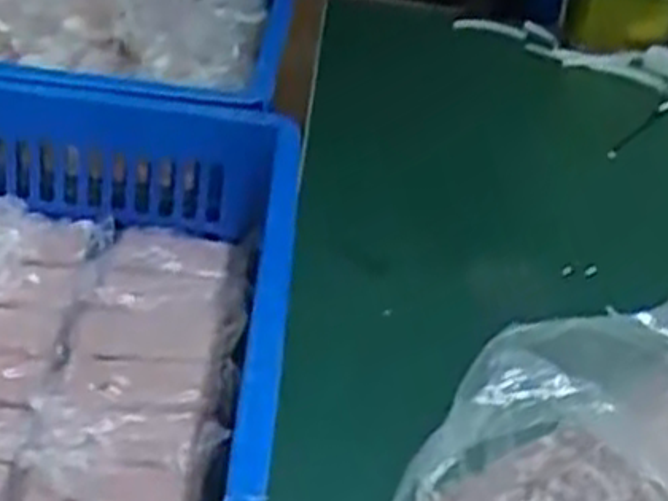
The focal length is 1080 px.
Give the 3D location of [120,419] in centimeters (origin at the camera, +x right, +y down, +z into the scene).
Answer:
(-12.9, 10.2, 65.0)

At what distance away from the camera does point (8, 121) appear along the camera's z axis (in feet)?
2.607

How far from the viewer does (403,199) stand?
127.8cm

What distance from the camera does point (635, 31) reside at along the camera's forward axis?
3.942 ft

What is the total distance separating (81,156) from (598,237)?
463 millimetres

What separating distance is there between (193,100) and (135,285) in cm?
14.6

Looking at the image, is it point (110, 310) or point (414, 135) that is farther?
point (414, 135)

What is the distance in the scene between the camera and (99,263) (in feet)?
2.593

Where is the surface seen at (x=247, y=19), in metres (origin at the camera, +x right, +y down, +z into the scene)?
(-0.092, -0.244, 1.137)

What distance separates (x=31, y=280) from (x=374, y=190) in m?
0.561

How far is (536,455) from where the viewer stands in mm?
538

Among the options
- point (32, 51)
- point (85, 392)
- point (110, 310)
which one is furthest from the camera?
point (32, 51)

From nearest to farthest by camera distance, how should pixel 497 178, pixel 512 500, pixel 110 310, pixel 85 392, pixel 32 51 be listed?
pixel 512 500
pixel 85 392
pixel 110 310
pixel 32 51
pixel 497 178

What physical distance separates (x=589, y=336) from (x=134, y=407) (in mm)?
292

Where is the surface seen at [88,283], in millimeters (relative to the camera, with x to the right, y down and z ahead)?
(-175, 24, 763)

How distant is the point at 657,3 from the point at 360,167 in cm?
36.4

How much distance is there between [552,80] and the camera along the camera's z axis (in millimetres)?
1242

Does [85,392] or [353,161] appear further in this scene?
[353,161]

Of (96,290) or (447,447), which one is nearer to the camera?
(447,447)

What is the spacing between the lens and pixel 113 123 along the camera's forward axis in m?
0.800

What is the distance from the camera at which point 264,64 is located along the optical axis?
926 millimetres

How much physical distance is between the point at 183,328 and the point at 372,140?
530 millimetres

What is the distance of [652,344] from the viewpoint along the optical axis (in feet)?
1.659
